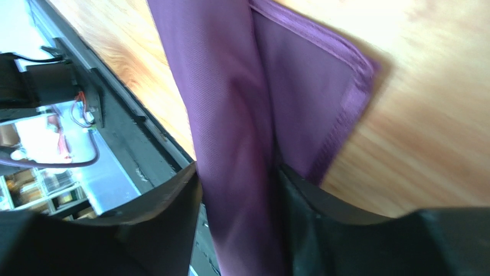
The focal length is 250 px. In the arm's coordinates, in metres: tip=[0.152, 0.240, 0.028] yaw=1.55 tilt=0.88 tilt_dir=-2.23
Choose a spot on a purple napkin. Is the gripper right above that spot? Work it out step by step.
Purple napkin: at (273, 77)
Going straight down, the gripper lands at: (260, 155)
Gap right in the picture ≈ 0.009 m
Gap up in the picture ≈ 0.051 m
Picture right, in the arm's axes = (cos(yaw), sin(yaw)) = (cos(1.55), sin(1.55)) = (0.021, 1.000)
Picture up, in the arm's axes = (-sin(yaw), cos(yaw)) = (-1.000, 0.021)
Move = gap right × picture right + gap up × picture up = 0.009 × (0.021, 1.000) + 0.051 × (-1.000, 0.021) = (-0.051, 0.010) m
Goal = tip + move = (0.152, 0.240) + (-0.051, 0.010) = (0.101, 0.250) m
Distance to move = √((-0.051)² + 0.010²) = 0.052 m
Lined up (within 0.02 m)? 0.052 ≥ 0.02, so no
